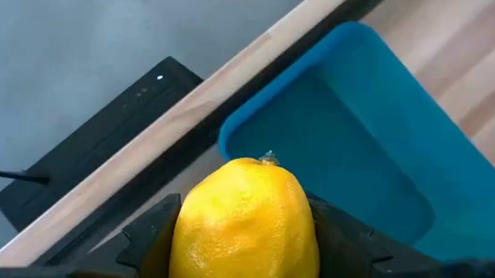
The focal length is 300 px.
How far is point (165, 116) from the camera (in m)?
0.233
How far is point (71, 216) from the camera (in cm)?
21.9
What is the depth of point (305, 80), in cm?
24.0
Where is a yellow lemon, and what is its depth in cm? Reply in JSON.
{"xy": [244, 238], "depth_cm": 7.3}
